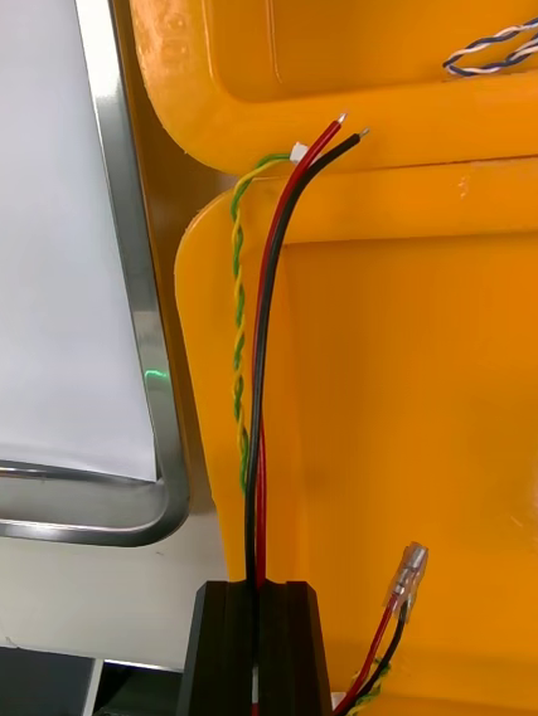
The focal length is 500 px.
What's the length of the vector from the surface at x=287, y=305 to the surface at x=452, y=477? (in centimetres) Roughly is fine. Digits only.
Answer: 10
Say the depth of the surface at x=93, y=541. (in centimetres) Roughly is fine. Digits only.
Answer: 22
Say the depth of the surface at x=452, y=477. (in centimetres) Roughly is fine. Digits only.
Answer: 22
